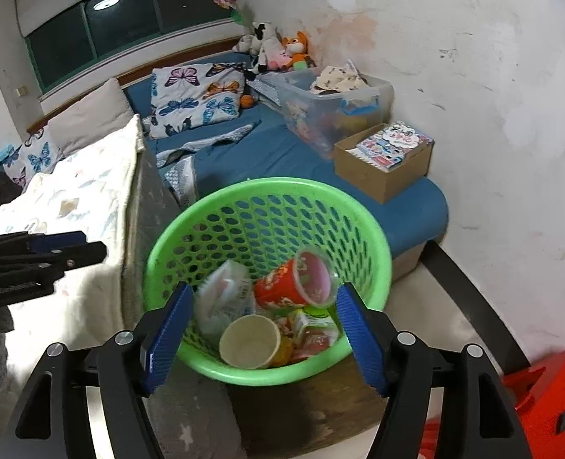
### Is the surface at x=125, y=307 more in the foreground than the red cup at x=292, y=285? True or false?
True

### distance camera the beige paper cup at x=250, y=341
29.5 cm

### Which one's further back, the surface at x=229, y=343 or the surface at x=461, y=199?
The surface at x=461, y=199

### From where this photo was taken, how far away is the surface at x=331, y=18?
80.9 cm

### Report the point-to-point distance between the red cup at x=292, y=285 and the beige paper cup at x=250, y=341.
9.0 cm

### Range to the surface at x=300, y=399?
35.3 cm

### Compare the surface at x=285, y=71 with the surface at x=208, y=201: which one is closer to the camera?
The surface at x=208, y=201

